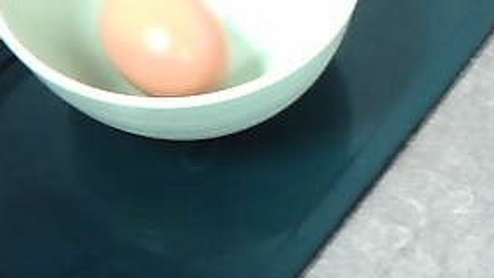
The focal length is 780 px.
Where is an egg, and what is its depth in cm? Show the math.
Pixel: (162, 35)
Edge pixels: (101, 36), (224, 36)
Size in the image = 224 - 101 = 123 px
Actual size ~ 4.4 cm
Depth = focal length * actual size / size in the image = 780 * 4.4 / 123 = 27.9 cm
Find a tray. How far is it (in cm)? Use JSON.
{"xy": [130, 254], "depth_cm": 29.3}
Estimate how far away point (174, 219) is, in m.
0.30
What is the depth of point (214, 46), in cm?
28.6
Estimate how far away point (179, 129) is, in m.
0.27
